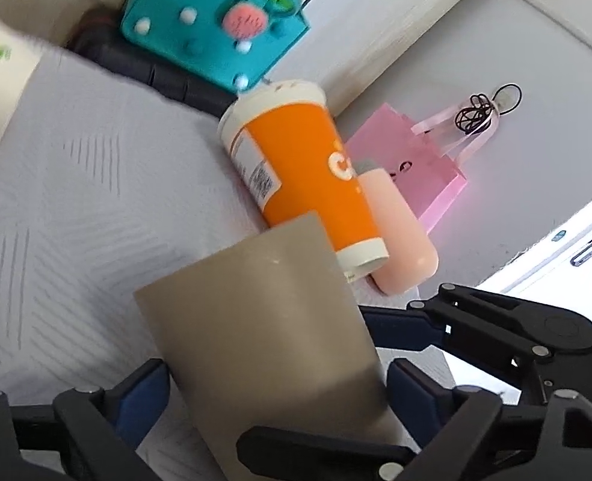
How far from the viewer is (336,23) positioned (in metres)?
1.013

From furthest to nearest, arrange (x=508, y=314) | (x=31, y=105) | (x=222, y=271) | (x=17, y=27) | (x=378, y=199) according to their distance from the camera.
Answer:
1. (x=17, y=27)
2. (x=378, y=199)
3. (x=31, y=105)
4. (x=508, y=314)
5. (x=222, y=271)

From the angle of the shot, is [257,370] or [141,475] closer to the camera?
[141,475]

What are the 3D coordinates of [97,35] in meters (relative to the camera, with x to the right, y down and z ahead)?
(-0.338, -0.360, 0.664)

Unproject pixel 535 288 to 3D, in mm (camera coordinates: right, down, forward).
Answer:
(559, 105, 934)

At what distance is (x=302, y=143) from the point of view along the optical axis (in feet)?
0.952

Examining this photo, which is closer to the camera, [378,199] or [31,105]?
[31,105]

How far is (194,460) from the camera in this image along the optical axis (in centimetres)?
16.6

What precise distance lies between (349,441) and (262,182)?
0.210 meters

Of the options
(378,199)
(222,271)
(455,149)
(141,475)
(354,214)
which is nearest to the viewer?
(141,475)

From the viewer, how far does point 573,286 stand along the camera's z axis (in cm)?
94.2

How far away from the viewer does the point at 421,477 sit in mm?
61

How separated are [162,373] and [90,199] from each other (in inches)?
4.73

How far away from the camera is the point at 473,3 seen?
1056 mm

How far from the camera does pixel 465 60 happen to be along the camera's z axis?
1.044 meters

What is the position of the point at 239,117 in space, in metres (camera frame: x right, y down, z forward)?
(-0.038, -0.084, 0.298)

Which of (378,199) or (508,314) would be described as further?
(378,199)

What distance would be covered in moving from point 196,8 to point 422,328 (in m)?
0.680

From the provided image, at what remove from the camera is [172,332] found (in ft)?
0.441

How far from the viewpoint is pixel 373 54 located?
1.135 metres

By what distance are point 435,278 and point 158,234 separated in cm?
81.8

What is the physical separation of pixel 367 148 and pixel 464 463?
1051 millimetres

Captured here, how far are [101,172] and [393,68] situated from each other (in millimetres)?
1147
